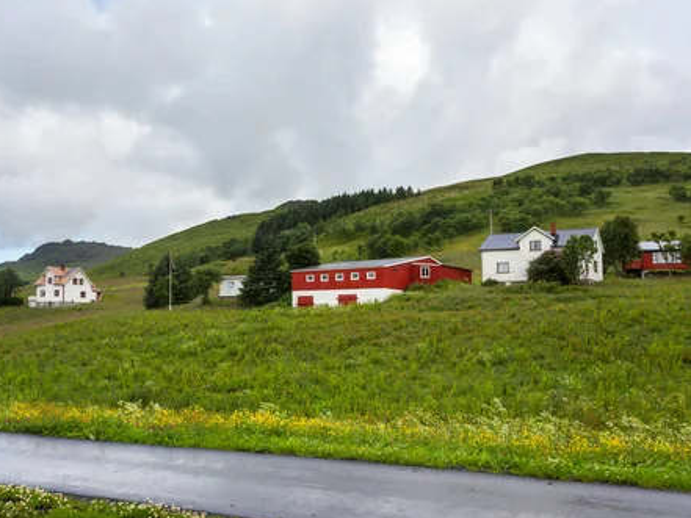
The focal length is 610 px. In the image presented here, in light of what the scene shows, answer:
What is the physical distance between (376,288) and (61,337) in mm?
29178

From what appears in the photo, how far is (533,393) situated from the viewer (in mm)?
19194

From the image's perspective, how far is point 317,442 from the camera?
12.4 metres

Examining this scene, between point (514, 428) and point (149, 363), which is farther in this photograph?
point (149, 363)

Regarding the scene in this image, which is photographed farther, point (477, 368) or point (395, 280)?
point (395, 280)

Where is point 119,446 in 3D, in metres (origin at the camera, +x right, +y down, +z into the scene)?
(-4.71, 3.93, 12.77)

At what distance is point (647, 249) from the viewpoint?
70.9m

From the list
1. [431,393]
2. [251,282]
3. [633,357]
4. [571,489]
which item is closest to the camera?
[571,489]

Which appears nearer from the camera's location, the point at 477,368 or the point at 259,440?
the point at 259,440

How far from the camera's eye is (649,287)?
49.5 metres

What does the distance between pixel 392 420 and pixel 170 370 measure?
41.7ft

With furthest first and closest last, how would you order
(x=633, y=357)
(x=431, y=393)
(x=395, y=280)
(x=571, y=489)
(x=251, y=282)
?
1. (x=251, y=282)
2. (x=395, y=280)
3. (x=633, y=357)
4. (x=431, y=393)
5. (x=571, y=489)

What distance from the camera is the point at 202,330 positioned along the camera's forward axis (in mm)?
36742

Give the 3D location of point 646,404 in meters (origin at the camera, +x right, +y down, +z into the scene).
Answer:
(8.56, 4.15, 16.98)

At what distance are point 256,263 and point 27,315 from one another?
28215mm

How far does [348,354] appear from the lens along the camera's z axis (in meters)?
27.8

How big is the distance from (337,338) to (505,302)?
15.4 meters

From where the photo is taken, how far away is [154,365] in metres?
27.4

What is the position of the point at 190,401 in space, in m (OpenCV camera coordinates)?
(-5.08, 4.69, 20.00)

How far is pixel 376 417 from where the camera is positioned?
16.8 m

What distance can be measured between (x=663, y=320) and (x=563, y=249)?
27.3 m

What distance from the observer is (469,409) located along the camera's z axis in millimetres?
17634

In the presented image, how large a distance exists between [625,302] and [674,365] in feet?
44.2
